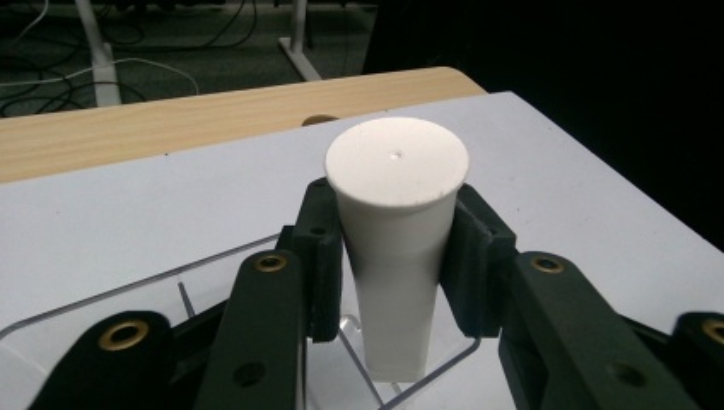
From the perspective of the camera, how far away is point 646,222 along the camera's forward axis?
33.8 cm

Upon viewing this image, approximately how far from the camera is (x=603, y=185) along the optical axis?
1.191ft

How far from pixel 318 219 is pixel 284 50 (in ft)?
5.735

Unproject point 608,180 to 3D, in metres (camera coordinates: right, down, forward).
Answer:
(0.248, -0.025, 0.371)

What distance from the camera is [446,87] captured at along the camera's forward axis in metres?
0.461

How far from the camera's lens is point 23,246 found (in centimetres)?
20.3

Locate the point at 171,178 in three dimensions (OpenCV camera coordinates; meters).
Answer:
(-0.132, -0.019, 0.256)

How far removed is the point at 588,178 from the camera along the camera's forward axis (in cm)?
36.5

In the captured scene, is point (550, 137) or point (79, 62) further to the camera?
point (79, 62)

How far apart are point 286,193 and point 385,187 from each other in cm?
20.1

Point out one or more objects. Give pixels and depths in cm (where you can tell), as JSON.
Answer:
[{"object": "white tapered peg", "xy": [397, 222], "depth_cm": 7.7}, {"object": "clear plastic holder", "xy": [444, 359]}]

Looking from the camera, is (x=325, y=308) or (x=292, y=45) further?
(x=292, y=45)

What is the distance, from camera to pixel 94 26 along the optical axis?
121.6cm

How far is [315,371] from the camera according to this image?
7.43 inches

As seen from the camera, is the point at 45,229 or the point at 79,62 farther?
the point at 79,62

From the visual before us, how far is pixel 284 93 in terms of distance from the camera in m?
0.383

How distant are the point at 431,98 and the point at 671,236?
0.273m

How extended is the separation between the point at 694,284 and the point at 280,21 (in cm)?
196.1
